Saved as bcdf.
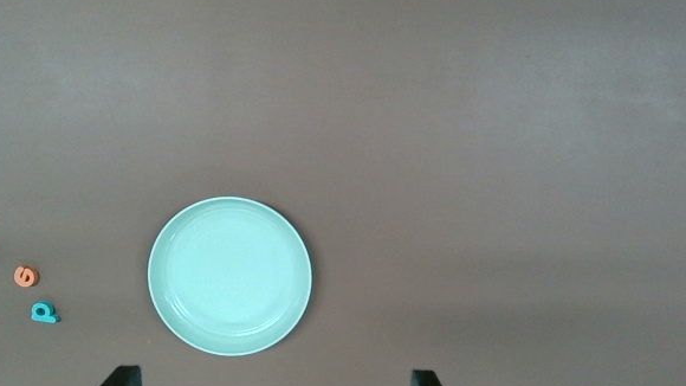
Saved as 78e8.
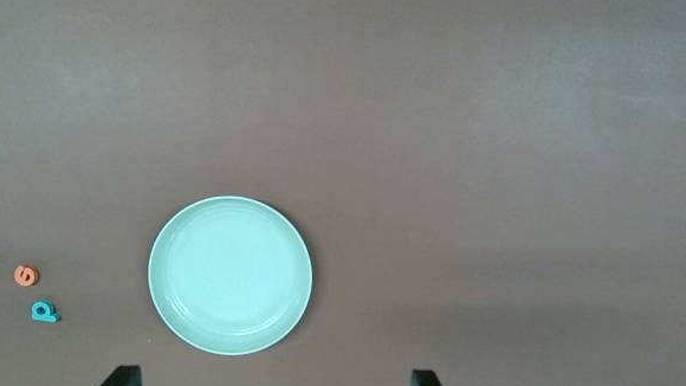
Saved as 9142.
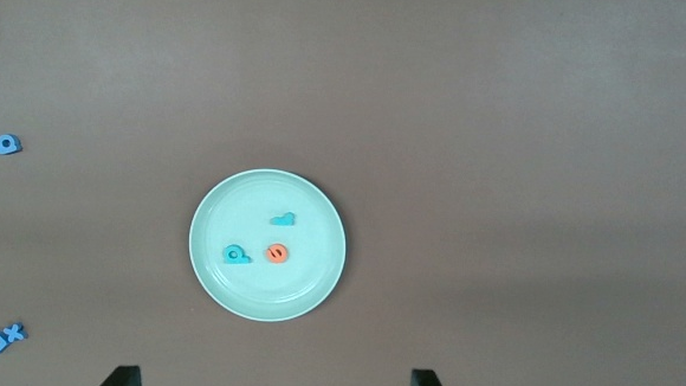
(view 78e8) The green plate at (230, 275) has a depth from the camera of 0.573 metres.
